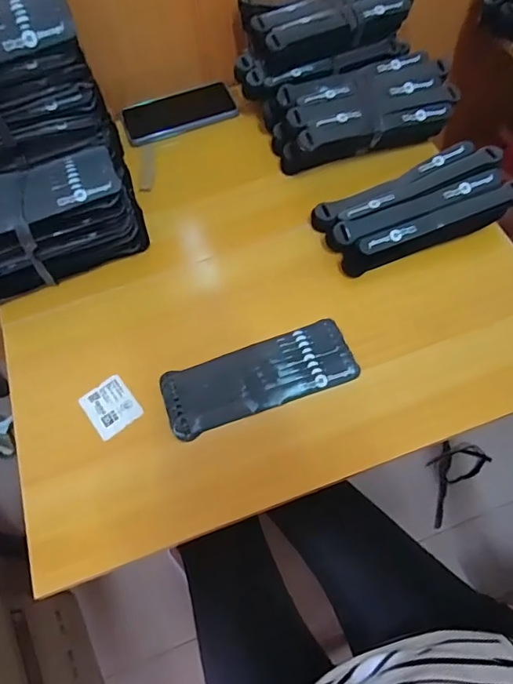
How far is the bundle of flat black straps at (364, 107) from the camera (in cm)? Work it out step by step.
Endpoints: (271, 141), (456, 90)
Actual size: about 24.7 cm
Size in the image = sqrt((456 - 271)^2 + (141 - 90)^2) = 192 px
Focal length: about 480 px
Depth = focal length * actual size / size in the image = 480 * 24.7 / 192 = 61.8 cm
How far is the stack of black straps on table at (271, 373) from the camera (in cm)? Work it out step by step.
Endpoints: (166, 413), (348, 345)
Actual size: about 20.3 cm
Size in the image = sqrt((348 - 166)^2 + (413 - 345)^2) = 194 px
Depth = focal length * actual size / size in the image = 480 * 20.3 / 194 = 50.2 cm
